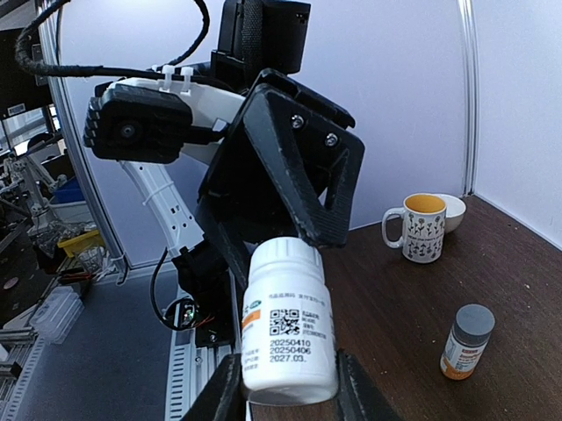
To grab the mug from the side while staying clear of the bottle at (287,324), approach from its left or right side, camera's view?
right
If a depth map placed the bottle at (287,324) at the distance where the mug really is, would the mapped distance for the bottle at (287,324) be too low or too high?
too high
If the arm must stay on the far side of the mug from the bottle at (287,324), which side of the mug should it be on, right or left?
right
Would `dist(the bottle at (287,324)) < dist(the mug)` evaluate to true, with dist measured from the camera?
yes
